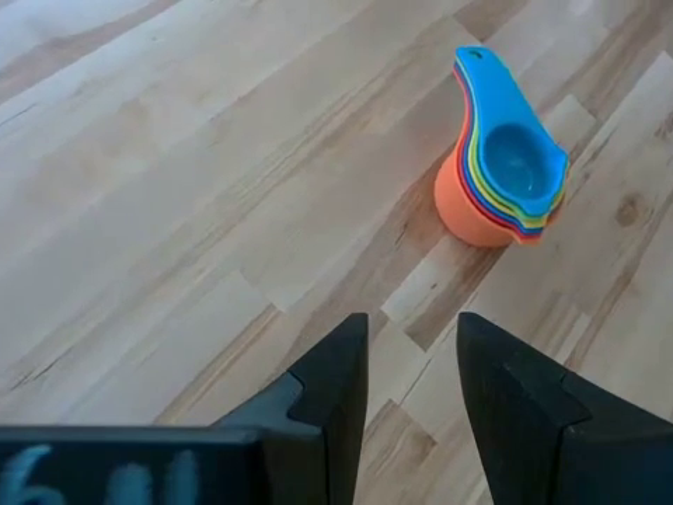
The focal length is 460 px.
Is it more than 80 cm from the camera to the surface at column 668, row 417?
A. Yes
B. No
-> B
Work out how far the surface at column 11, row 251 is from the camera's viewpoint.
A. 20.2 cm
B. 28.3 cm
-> B
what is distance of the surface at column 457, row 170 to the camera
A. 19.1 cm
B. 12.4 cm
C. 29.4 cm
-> C
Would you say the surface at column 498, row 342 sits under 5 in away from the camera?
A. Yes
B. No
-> A
